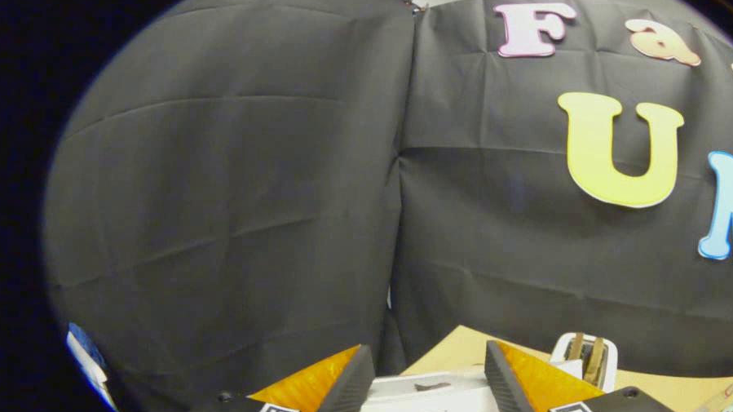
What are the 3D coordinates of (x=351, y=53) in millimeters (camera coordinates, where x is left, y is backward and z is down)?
(74, -650, -513)

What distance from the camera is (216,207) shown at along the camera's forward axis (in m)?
0.513

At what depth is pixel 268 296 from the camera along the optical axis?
1.907 ft

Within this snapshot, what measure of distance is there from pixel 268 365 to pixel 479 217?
0.768 meters

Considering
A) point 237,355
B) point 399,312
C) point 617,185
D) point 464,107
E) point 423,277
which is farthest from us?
point 399,312

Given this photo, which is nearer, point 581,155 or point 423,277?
point 581,155

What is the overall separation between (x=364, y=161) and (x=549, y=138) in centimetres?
49.0

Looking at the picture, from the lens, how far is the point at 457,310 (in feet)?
2.453

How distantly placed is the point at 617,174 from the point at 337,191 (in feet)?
2.287

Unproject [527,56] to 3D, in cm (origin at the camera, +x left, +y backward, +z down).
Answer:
(-39.8, -50.8, -49.8)

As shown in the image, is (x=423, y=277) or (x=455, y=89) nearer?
(x=455, y=89)

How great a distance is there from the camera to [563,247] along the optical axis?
49.1 centimetres

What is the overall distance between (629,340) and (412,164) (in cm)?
90.4

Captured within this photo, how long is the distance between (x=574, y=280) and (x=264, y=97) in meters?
0.914

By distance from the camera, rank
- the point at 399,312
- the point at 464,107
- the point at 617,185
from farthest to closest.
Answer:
the point at 399,312, the point at 464,107, the point at 617,185

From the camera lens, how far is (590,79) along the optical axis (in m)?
0.401

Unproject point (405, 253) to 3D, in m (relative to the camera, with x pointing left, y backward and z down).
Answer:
(-0.135, -0.886, 0.187)

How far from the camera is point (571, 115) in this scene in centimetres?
45.0

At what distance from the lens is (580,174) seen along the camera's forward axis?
1.490 feet

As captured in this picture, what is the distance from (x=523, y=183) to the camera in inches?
22.17

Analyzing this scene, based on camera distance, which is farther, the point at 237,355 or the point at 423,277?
the point at 423,277

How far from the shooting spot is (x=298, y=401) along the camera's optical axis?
76 mm

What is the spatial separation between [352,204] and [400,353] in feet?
2.482
